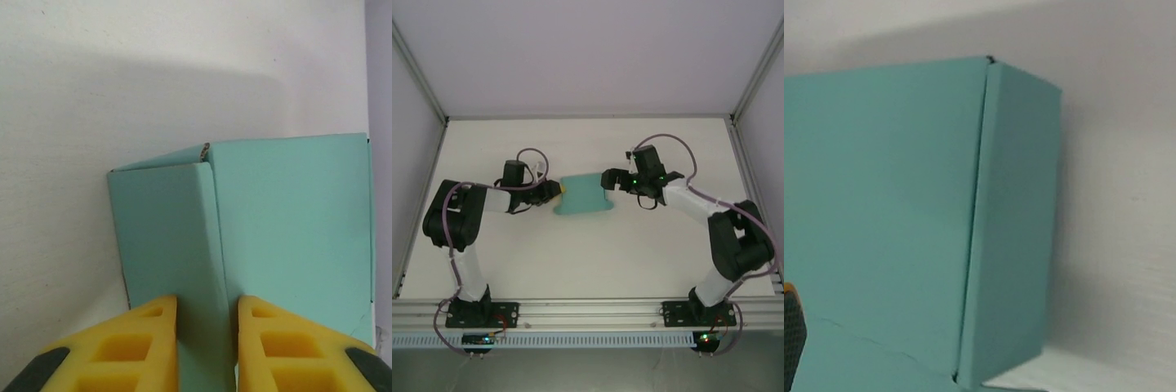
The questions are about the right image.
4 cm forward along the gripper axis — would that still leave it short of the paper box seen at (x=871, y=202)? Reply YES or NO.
YES
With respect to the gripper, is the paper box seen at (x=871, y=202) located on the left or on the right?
left
